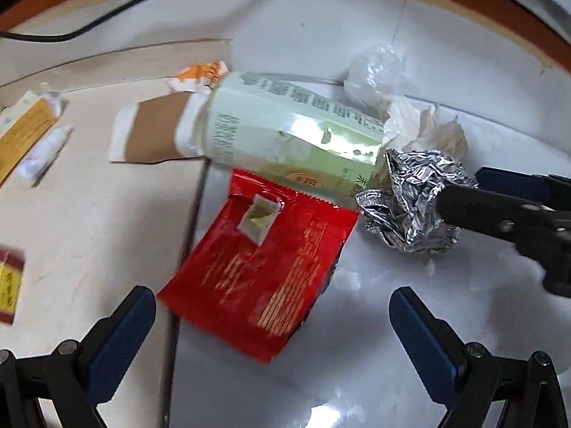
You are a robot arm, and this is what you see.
The span of the red snack packet from edge to edge is 8 cm.
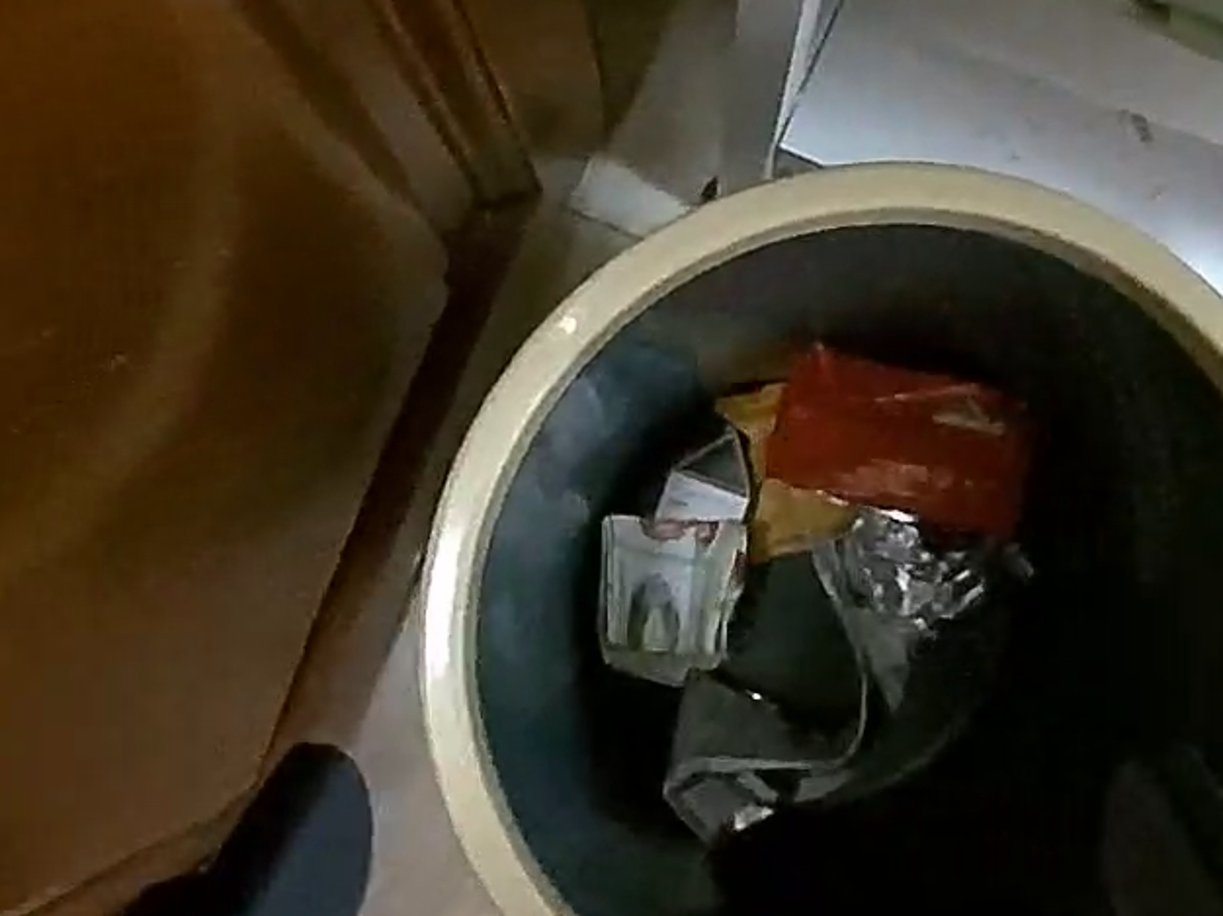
The span of the red snack wrapper from edge to edge is 5 cm.
